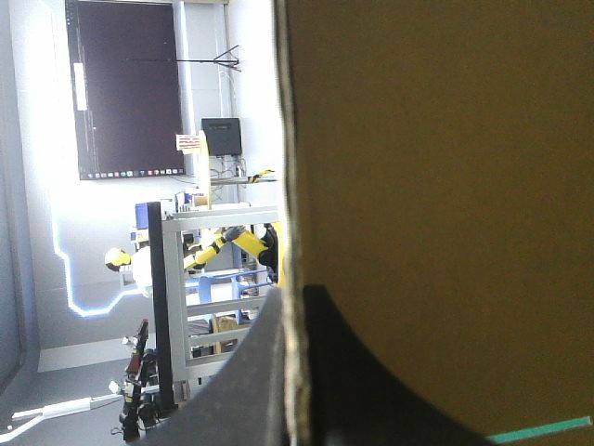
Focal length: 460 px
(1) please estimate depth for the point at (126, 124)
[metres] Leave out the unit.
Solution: 6.31
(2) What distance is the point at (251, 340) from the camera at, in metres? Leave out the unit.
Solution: 0.09
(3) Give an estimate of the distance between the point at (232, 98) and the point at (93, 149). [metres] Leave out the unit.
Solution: 2.06
